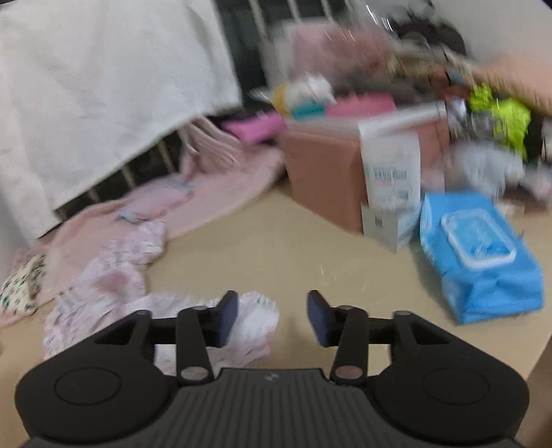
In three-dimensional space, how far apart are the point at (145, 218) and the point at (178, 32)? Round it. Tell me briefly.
distance from the point at (145, 218) to the point at (178, 32) is roughly 50 cm

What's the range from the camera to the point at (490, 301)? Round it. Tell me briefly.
The camera is separated from the point at (490, 301) by 17 cm.

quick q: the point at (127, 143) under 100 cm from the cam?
yes

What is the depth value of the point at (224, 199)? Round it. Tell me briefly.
Measured from the camera, the point at (224, 199) is 57 cm away.

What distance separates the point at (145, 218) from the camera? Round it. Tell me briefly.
The point at (145, 218) sits 58 cm from the camera.

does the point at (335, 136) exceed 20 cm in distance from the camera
yes

